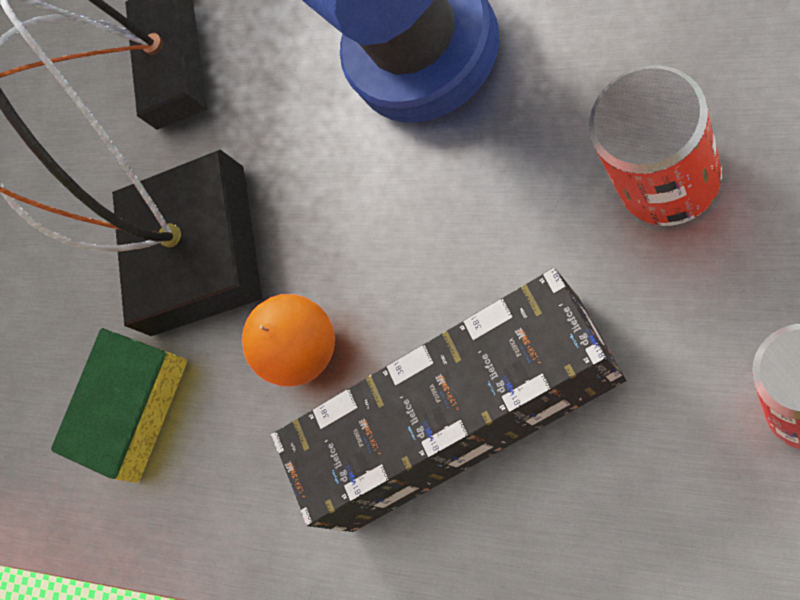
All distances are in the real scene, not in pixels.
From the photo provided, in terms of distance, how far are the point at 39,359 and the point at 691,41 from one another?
62.4 centimetres

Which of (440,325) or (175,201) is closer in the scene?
(440,325)

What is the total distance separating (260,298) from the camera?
2.720 feet

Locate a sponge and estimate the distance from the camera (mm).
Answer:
(118,406), 815 mm

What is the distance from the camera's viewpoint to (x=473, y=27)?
0.78 m

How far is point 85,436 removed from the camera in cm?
82.0

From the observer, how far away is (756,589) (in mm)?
633

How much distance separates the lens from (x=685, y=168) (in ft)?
2.07

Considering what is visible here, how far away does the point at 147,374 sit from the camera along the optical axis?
31.99 inches

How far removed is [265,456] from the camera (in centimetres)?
79.3

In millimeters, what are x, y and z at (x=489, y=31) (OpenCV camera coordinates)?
(71, -212, 784)

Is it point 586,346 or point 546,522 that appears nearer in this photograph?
point 586,346

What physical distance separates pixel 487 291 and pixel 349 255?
12.5 centimetres

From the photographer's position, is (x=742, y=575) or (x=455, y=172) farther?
(x=455, y=172)

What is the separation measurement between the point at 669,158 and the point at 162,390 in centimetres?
45.0

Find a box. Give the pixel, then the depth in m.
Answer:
[447, 405], 0.664 m

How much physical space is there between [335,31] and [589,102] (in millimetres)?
247

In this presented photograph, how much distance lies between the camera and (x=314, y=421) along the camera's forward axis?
0.70 metres

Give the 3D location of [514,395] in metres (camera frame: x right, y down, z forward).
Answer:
(0.075, 0.062, 0.648)
